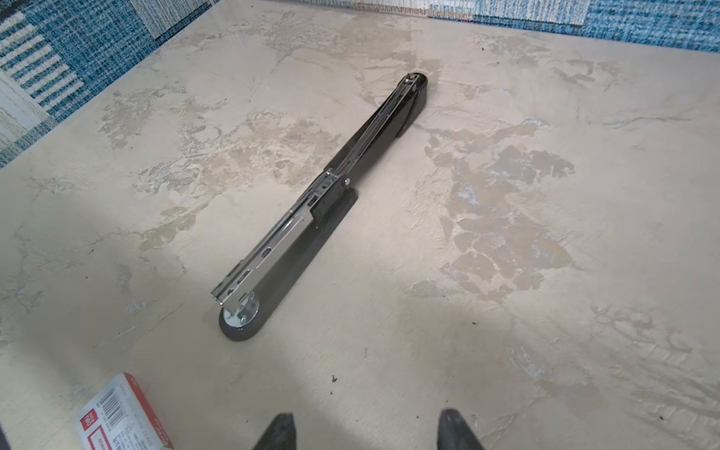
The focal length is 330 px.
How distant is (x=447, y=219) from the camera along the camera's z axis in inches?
10.89

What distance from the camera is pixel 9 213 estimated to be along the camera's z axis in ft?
1.322

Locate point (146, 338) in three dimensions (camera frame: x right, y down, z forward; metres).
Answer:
(-0.171, 0.087, 0.270)

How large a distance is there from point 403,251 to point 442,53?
0.259 metres

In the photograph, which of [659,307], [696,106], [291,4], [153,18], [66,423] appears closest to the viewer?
[659,307]

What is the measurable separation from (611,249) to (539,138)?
0.114 m

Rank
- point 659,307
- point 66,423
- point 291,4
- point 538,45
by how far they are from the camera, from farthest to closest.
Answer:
point 291,4 → point 538,45 → point 66,423 → point 659,307

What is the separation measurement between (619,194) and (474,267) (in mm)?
128

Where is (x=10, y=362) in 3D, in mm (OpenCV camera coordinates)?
(-295, 109, 284)

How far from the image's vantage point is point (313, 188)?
286mm

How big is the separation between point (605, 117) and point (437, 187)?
0.539 ft

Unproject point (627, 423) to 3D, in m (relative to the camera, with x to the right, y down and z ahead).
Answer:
(0.149, 0.104, 0.178)

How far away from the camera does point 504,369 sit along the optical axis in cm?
20.5

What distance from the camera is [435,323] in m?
0.230

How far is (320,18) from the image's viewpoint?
0.521m

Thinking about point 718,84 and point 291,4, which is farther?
point 291,4

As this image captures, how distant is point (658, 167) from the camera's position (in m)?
0.264

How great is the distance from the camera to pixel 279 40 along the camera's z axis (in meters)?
0.506

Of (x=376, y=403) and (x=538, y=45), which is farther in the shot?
(x=538, y=45)

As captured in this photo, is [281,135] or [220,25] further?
[220,25]

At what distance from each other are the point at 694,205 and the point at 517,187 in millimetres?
120

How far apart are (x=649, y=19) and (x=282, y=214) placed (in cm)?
43.4

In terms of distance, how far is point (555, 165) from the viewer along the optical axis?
28.5 cm
